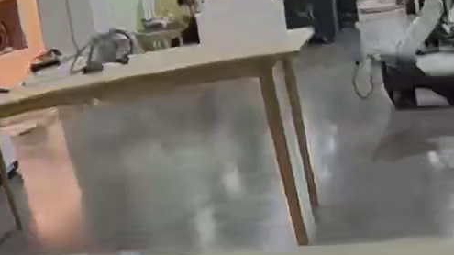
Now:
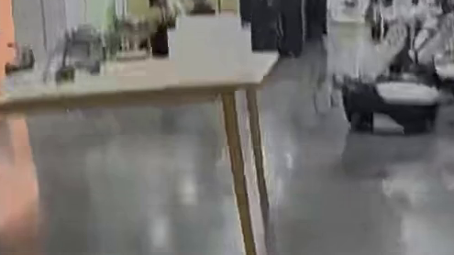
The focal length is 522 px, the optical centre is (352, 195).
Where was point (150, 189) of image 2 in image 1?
[194, 183]
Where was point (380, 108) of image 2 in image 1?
[421, 82]
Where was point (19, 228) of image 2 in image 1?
[62, 232]
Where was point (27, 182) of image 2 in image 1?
[67, 186]
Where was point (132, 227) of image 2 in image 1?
[177, 222]
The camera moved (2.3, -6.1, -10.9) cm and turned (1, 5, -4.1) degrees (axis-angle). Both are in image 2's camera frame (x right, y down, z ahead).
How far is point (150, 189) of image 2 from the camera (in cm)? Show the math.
Match in image 1: (194, 183)
Lens distortion: too large to triangulate
Depth by eye: about 294.3 cm
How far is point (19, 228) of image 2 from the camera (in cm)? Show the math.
Match in image 1: (62, 232)
Lens distortion: too large to triangulate
Depth by eye: about 238.3 cm
